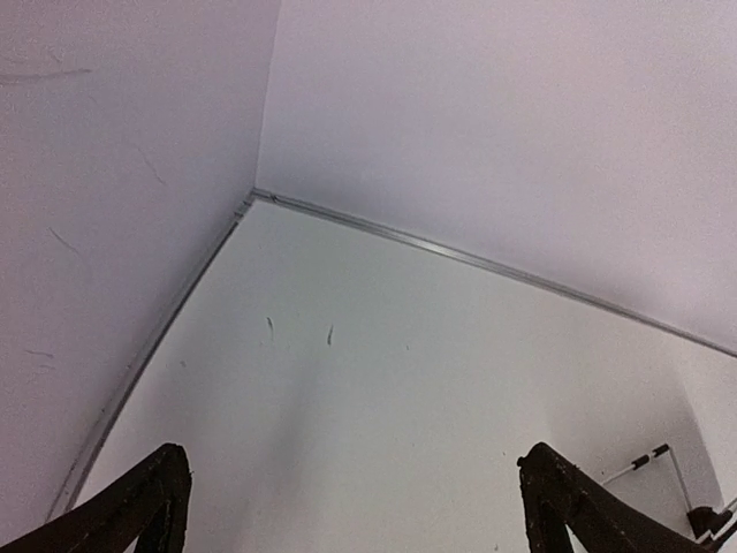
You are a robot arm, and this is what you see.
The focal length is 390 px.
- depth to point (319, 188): 57 cm.
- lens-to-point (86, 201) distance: 23 cm.
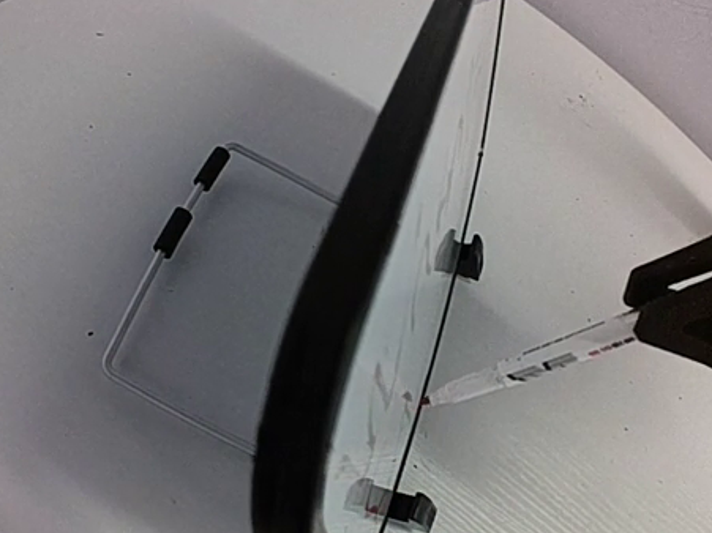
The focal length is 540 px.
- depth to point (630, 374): 34 cm.
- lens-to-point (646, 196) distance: 46 cm.
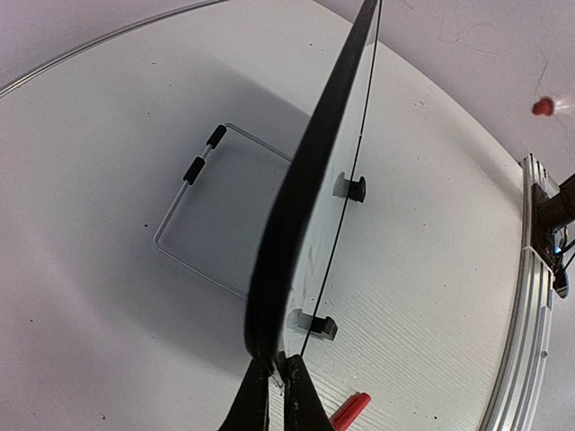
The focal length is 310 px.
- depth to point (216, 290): 24 cm.
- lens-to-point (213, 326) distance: 23 cm.
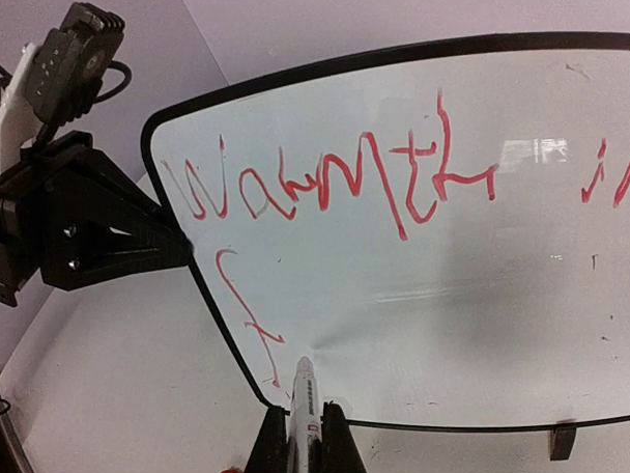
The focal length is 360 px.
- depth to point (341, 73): 11 cm.
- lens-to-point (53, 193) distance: 14 cm.
